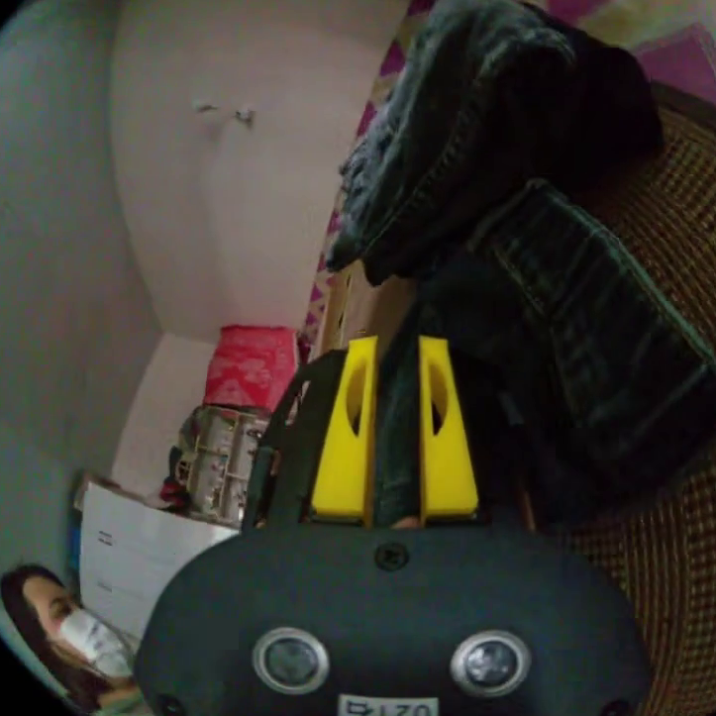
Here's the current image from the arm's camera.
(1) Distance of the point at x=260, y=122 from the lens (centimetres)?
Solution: 154.3 centimetres.
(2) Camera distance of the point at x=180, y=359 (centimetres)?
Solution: 351.9 centimetres.
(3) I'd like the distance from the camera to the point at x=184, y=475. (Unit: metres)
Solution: 2.827 metres.
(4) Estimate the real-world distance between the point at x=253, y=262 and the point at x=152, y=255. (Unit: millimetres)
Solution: 1255 millimetres.
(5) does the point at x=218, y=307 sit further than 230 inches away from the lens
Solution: Nope.
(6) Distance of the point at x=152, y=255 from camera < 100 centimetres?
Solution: Nope.
